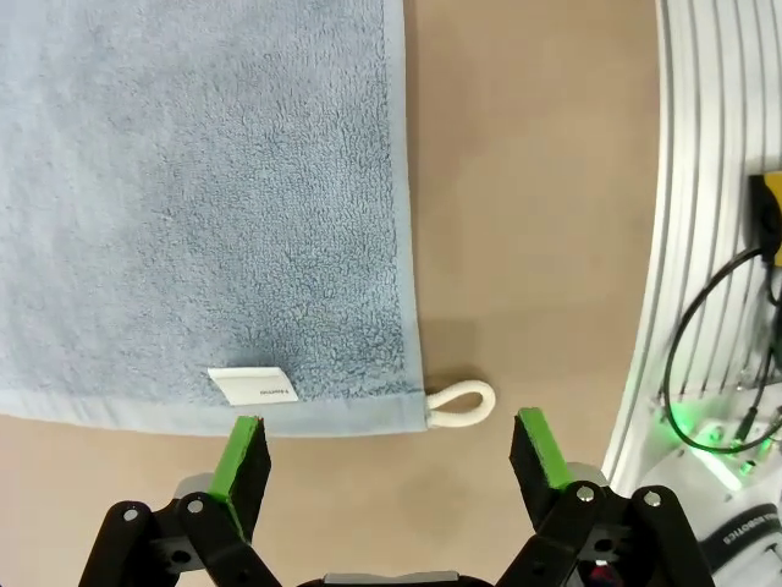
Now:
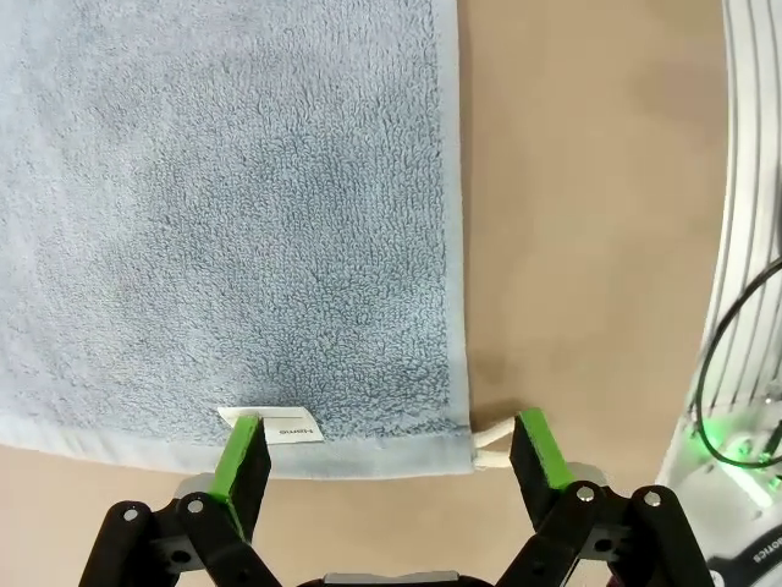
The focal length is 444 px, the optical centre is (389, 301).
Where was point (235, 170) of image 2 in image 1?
[224, 170]
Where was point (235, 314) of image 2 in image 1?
[223, 290]
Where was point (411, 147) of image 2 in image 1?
[364, 151]
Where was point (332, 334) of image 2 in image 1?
[303, 306]
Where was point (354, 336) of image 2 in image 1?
[322, 308]
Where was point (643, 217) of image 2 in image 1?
[571, 205]
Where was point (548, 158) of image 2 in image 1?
[482, 157]
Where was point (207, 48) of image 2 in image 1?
[201, 69]
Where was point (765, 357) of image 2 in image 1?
[734, 347]
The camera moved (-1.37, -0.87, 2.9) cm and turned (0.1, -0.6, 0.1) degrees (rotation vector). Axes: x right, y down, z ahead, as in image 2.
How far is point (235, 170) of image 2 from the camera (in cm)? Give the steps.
In image 1: (224, 170)
Lens distortion: too large to triangulate
Estimated depth ≈ 13.0 cm
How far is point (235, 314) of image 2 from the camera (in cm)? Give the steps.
In image 1: (223, 290)
Lens distortion: too large to triangulate
Estimated depth ≈ 14.7 cm
